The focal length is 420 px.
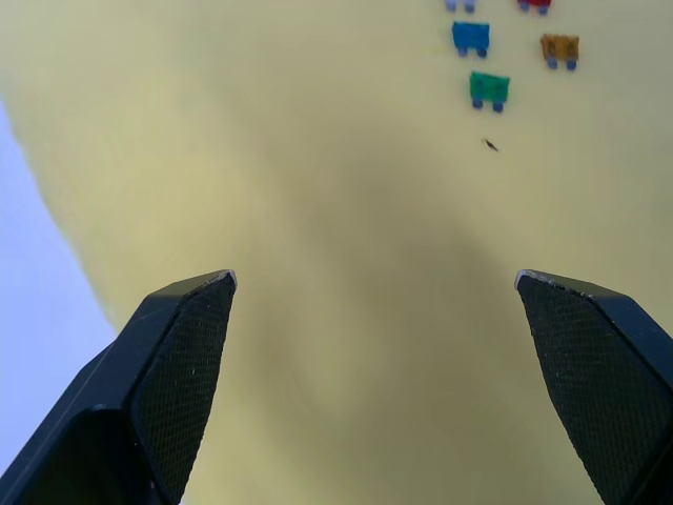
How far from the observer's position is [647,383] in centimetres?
6.0

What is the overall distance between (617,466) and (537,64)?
20.3cm

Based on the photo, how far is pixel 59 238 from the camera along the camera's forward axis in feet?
0.565

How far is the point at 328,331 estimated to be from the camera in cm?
14.0

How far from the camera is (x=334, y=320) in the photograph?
0.468 feet

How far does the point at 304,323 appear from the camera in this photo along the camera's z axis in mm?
141

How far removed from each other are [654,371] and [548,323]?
0.029 meters

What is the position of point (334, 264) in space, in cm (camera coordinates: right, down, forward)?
(0.0, 0.3, 15.5)

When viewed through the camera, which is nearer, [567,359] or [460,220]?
[567,359]

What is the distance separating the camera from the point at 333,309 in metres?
0.145

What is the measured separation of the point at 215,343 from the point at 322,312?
59 mm

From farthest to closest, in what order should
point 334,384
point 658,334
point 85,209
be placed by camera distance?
point 85,209
point 334,384
point 658,334

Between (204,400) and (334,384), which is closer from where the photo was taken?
(204,400)

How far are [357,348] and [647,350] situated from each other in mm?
87

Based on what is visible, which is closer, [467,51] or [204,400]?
[204,400]

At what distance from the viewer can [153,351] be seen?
2.46 inches

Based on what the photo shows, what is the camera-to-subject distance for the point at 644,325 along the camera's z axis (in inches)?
2.63

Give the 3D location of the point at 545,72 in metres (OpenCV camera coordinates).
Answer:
(0.107, -0.093, 0.206)

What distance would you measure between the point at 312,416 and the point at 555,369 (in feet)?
0.227

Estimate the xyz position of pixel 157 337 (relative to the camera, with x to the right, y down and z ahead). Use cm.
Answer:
(-2.8, 1.3, 6.5)

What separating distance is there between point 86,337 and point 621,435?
6.53 inches

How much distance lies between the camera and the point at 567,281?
8.6 centimetres

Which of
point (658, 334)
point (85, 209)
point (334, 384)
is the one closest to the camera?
point (658, 334)
